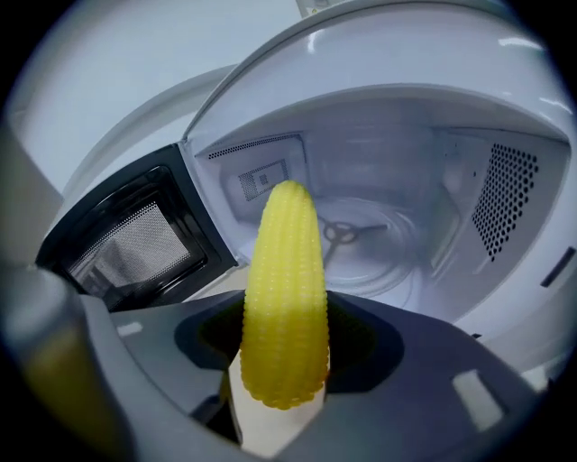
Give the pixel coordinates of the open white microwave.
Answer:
(406, 117)

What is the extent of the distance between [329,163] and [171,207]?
1.089 ft

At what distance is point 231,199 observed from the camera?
0.721ft

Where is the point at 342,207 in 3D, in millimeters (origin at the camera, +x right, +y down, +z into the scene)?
(115, -43, 289)

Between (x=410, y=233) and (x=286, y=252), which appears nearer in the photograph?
(x=286, y=252)

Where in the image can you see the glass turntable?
(361, 239)

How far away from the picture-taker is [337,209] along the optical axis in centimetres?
28.8

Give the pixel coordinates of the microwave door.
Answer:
[126, 243]

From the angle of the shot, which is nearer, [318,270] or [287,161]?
[318,270]

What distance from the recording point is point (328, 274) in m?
0.171

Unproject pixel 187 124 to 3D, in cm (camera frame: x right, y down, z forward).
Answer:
(-11.1, -11.1, 10.6)

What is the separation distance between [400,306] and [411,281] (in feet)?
0.124

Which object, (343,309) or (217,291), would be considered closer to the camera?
(343,309)

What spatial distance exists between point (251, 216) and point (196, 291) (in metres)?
0.188

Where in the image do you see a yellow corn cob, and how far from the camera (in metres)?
(284, 289), 0.070 metres

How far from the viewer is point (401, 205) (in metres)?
0.242

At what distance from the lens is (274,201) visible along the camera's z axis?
99 millimetres

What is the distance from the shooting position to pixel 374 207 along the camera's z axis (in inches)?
10.39

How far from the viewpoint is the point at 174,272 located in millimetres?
190

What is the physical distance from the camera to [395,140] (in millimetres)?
188

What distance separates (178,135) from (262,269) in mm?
210
